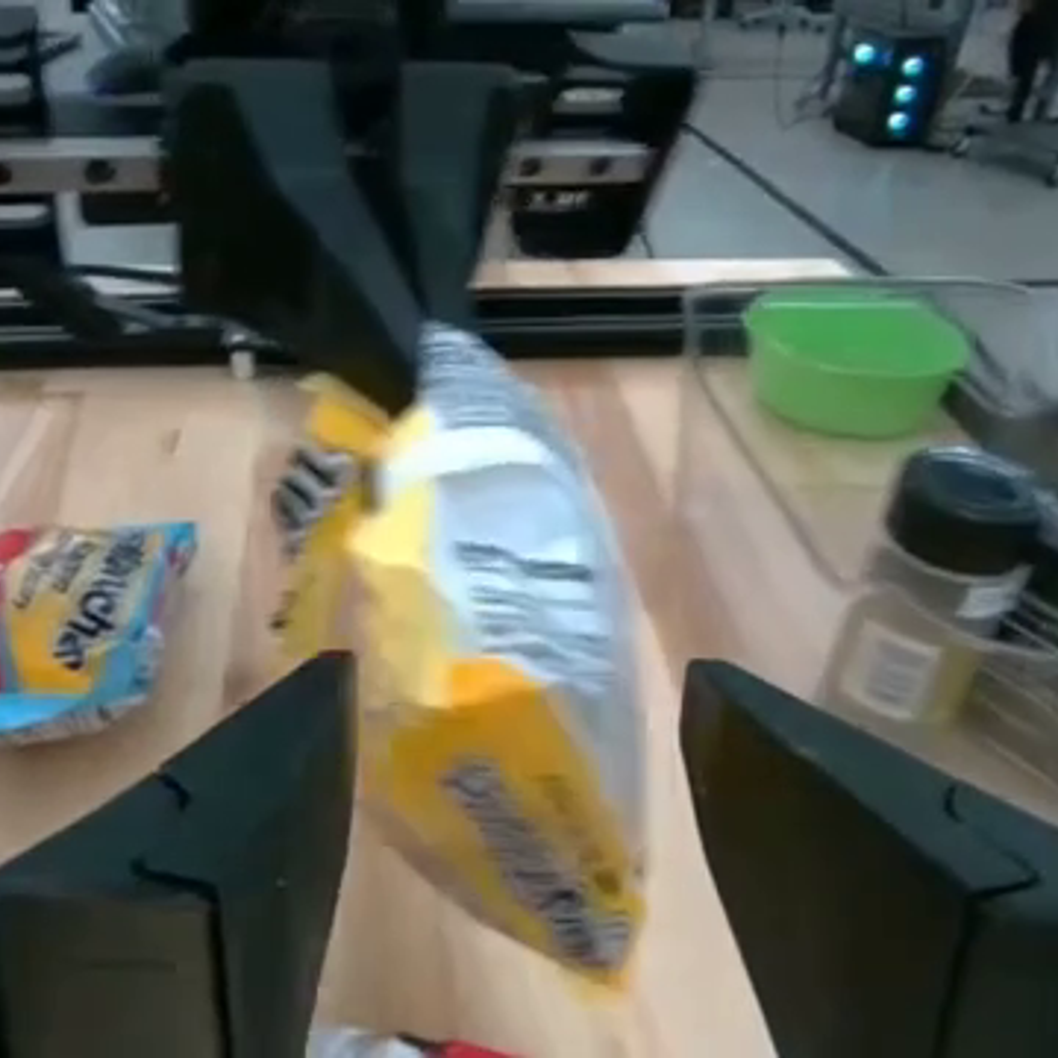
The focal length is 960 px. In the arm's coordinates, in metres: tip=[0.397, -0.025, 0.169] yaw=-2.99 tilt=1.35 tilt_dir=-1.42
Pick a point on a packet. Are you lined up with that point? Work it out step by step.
Packet: at (7, 659)
Where the gripper would land, going straight down: (521, 772)
Gap right in the image ≈ -0.147 m
Gap up in the image ≈ 0.150 m
Image right, in the arm's axes = (cos(yaw), sin(yaw)) = (cos(-2.99), sin(-2.99)) = (-0.989, -0.151)
Image up, in the arm's axes = (-sin(yaw), cos(yaw)) = (0.151, -0.989)
Move = gap right × image right + gap up × image up = -0.147 × (-0.989, -0.151) + 0.150 × (0.151, -0.989) = (0.168, -0.126) m
New position = tip + move = (0.397, -0.025) + (0.168, -0.126) = (0.565, -0.151) m
Length of the move = √(0.168² + (-0.126)²) = 0.210 m
Lined up (within 0.02 m)? 0.210 ≥ 0.02, so no
